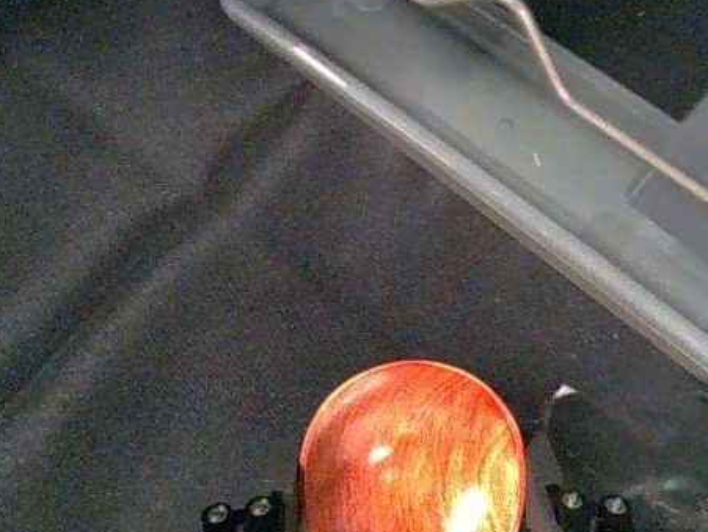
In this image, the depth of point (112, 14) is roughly 245mm.
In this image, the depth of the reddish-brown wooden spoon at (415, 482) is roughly 169mm.
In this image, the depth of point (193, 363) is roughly 207mm.
